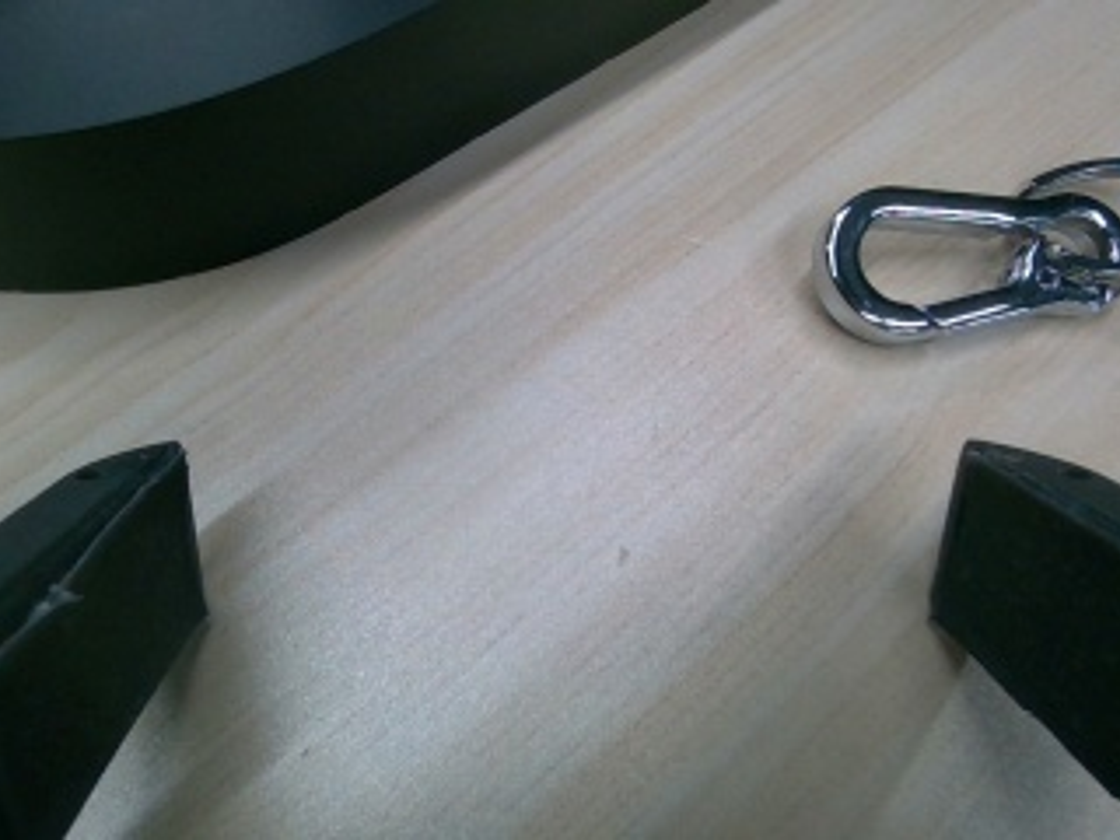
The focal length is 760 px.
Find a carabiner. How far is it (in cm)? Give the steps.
Pixel: (1044, 288)
Edge pixels: (817, 266), (1072, 266)
Span in pixels = 1072 - 817 = 255 px
Physical span: about 3.9 cm
Distance = focal length * physical span / span in pixels = 760 * 3.9 / 255 = 11.6 cm
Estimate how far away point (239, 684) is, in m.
0.093
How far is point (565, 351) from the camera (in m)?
0.114
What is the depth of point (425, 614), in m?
0.097
